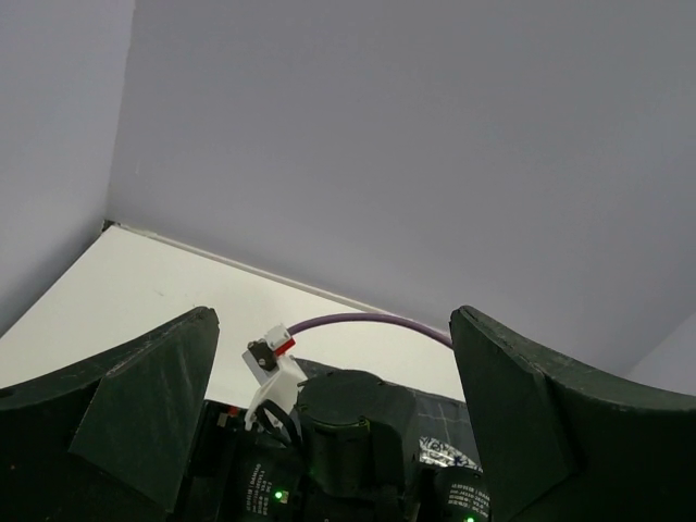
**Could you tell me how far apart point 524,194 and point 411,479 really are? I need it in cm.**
About 62 cm apart.

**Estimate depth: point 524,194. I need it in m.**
The depth is 0.75 m.

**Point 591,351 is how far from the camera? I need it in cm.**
Somewhere near 96 cm.

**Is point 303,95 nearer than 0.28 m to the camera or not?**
No

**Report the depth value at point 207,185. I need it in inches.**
The camera is 29 in from point 207,185.

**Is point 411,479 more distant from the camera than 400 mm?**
No

